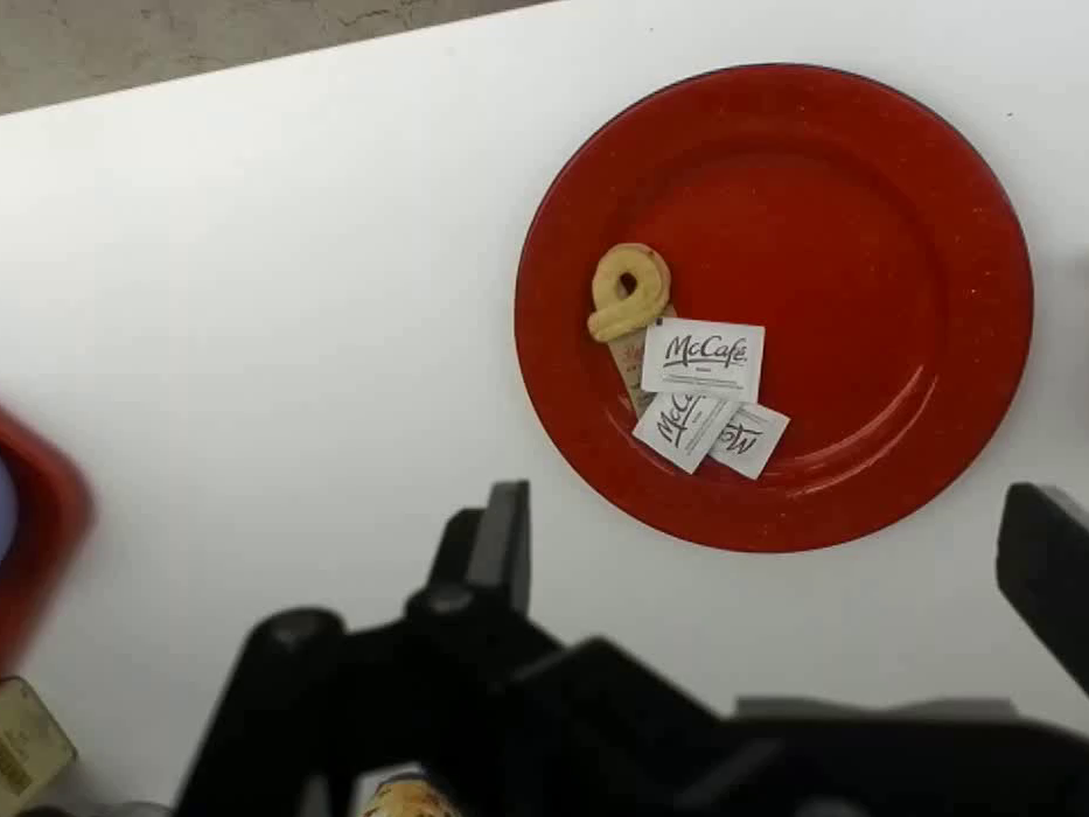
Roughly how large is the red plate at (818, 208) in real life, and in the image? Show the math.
Physical span ≈ 26.2 cm
Edges: (515, 308), (1031, 308)
Span in the image = 1031 - 515 = 516 px
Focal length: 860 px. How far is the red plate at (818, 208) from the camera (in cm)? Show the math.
Distance = focal length × physical span / span in the image = 860 × 26.2 / 516 = 43.7 cm
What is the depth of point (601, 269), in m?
0.455
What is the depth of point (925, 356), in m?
0.449
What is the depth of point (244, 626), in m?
0.622
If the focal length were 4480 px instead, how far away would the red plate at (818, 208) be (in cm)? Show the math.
Distance = focal length × physical span / span in the image = 4480 × 26.2 / 516 = 227.5 cm
